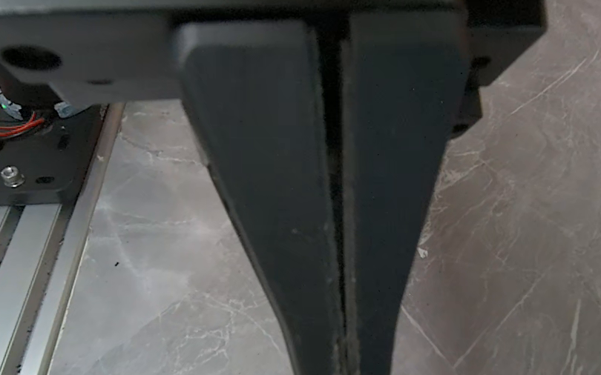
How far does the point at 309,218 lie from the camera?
80mm

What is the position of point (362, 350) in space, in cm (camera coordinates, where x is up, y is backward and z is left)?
(-2.7, -8.4, -1.1)

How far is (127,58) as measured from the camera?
86 mm

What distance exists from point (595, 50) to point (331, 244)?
18.44 inches

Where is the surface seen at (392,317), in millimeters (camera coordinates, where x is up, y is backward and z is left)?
(-21, -84, -16)

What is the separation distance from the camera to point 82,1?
2.92 inches

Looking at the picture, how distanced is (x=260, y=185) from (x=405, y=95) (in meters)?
0.026

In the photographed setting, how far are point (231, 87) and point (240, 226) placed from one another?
1.9 cm

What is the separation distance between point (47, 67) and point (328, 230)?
5.1 centimetres

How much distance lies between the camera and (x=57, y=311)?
0.275m

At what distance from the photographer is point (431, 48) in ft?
0.257

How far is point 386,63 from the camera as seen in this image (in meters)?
0.078

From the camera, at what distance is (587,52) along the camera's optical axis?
1.454ft

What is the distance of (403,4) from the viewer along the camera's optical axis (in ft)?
0.261

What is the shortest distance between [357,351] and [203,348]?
0.186m

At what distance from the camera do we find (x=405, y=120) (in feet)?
0.261

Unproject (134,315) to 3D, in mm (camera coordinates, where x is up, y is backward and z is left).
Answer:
(-64, -269, 85)

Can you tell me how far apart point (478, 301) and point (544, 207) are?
91mm
